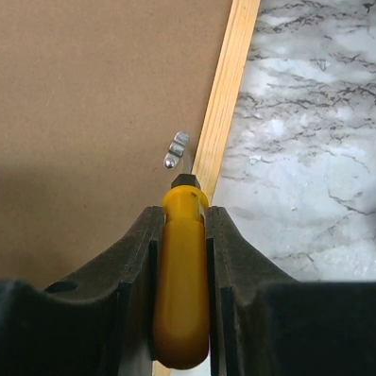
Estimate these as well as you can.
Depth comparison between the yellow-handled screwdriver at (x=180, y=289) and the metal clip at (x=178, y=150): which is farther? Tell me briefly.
The metal clip, I'd say.
